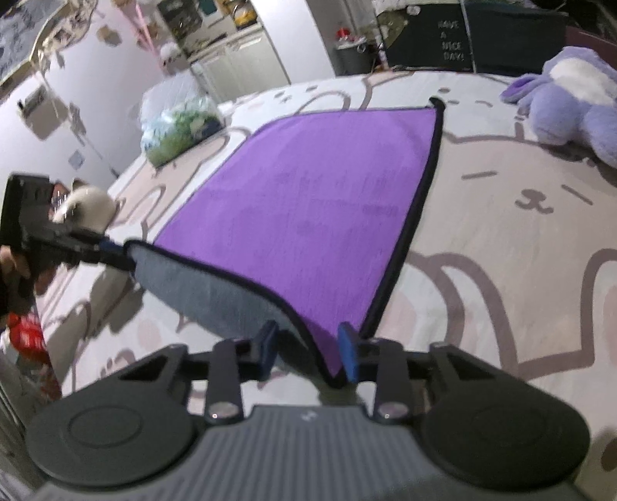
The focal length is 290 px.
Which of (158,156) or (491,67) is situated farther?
(491,67)

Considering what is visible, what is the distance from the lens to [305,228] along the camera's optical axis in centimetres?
25.4

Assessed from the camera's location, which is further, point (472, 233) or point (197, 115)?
point (197, 115)

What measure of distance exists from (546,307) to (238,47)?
2749 mm

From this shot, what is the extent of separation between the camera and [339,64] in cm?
185.3

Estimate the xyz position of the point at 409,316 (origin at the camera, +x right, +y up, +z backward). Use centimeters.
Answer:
(6.5, -3.5, -17.5)

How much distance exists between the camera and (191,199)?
1.211ft

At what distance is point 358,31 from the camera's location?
1.78 meters

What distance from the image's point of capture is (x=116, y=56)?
73.0 centimetres

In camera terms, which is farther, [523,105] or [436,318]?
[523,105]

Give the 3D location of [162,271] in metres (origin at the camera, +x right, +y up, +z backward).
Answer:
(-0.141, -0.009, -0.252)

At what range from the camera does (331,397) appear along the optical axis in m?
0.16

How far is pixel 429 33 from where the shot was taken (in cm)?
131.7

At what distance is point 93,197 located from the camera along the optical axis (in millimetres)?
442

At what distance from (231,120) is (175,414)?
24.37 inches

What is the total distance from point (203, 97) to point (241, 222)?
401 mm

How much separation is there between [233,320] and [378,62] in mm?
2355
